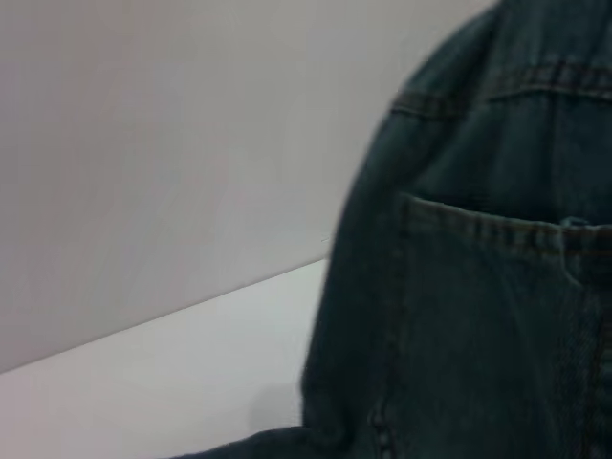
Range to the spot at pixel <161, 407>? 343 millimeters
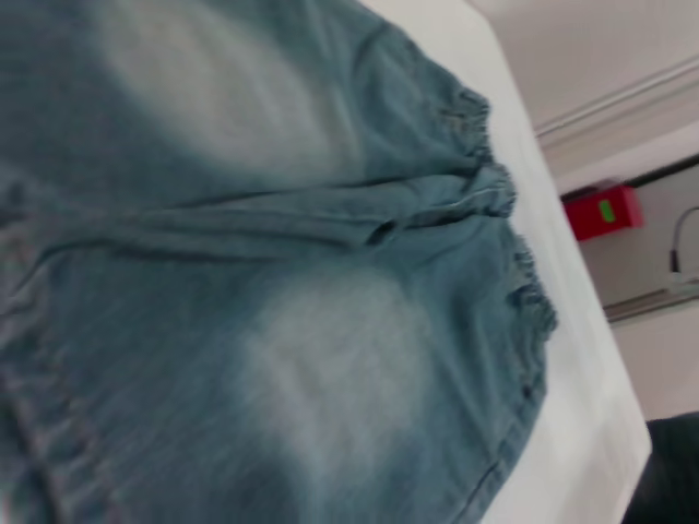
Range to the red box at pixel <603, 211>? 2393 millimeters
